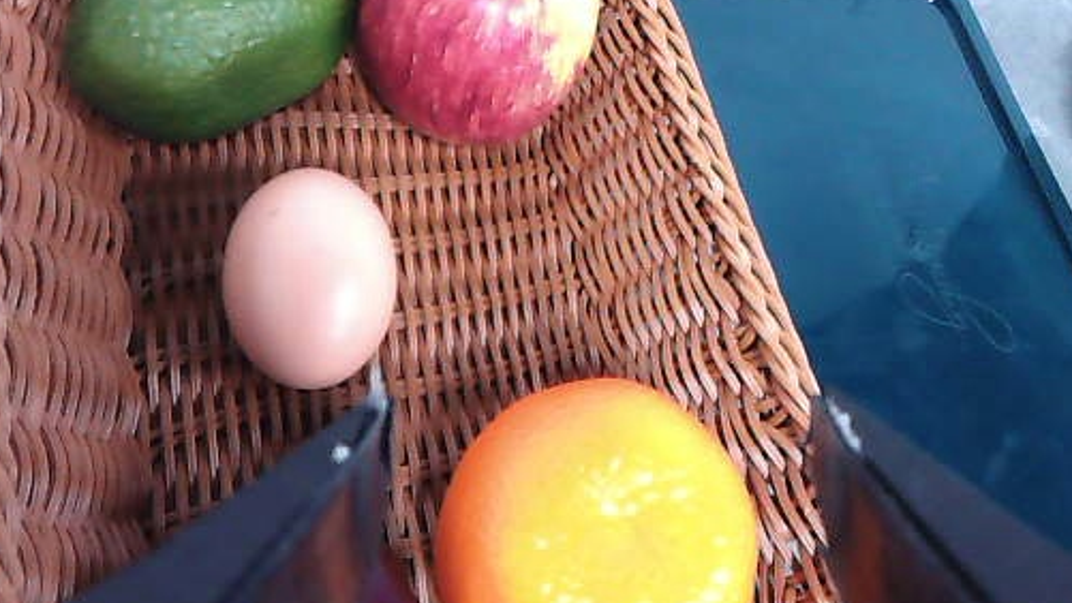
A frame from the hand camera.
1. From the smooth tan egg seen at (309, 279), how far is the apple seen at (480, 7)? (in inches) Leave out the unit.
3.4
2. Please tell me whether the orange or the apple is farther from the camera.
apple
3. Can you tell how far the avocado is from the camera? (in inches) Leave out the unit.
10.1
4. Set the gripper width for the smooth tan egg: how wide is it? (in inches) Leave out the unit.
1.7
